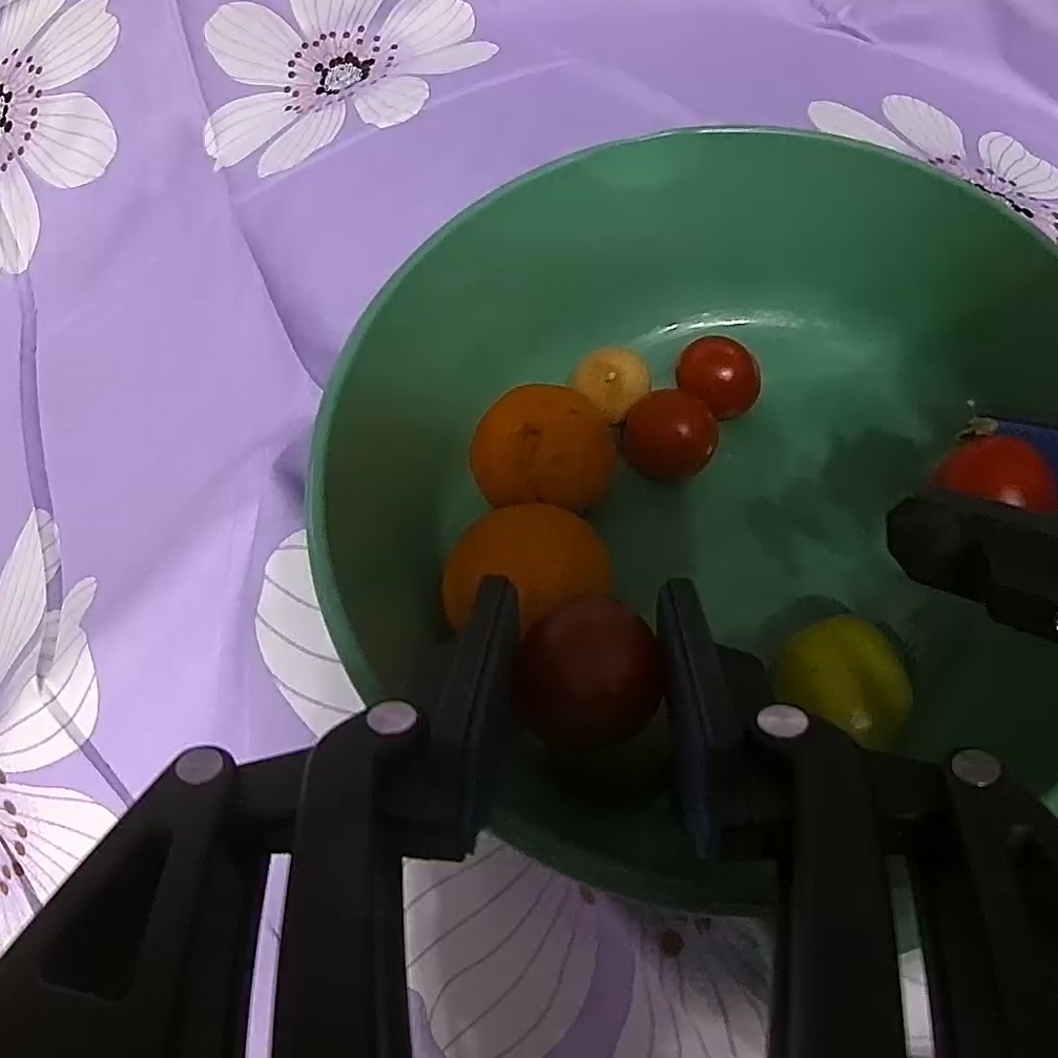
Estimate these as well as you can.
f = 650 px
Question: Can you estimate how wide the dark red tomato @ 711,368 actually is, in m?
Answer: Best guess: 0.028 m.

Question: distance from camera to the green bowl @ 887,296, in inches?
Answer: 8.0 in or so.

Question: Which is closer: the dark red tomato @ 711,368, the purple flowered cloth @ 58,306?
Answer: Pretty sure it's the dark red tomato.

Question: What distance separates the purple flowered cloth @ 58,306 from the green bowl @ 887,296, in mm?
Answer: It's about 469 mm.

